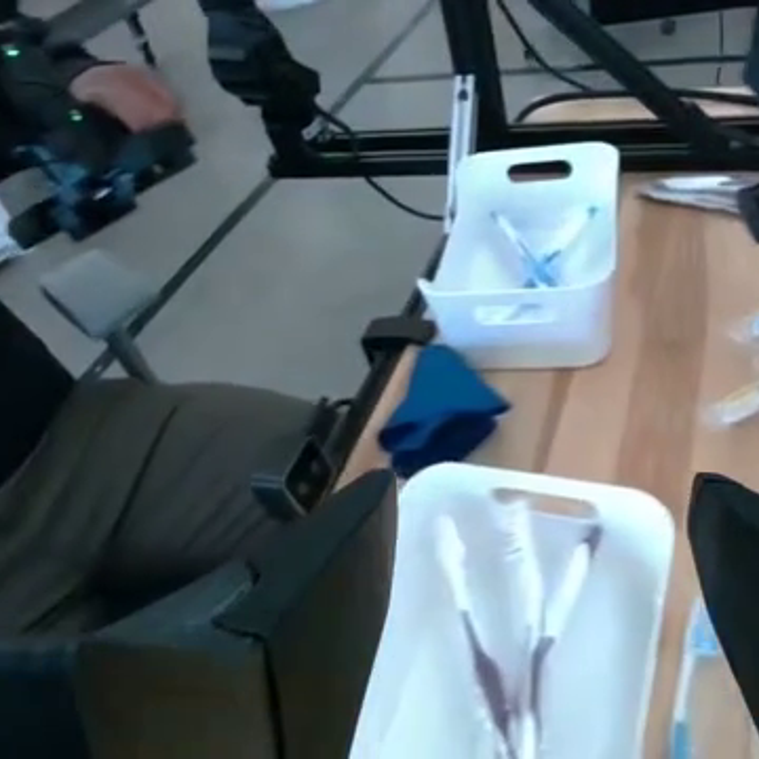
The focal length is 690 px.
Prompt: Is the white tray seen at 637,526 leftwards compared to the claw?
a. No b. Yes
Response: a

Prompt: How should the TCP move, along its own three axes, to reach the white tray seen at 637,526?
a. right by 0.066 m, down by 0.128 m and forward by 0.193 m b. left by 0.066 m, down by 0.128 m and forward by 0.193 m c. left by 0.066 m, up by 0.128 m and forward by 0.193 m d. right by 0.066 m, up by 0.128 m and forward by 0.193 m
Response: a

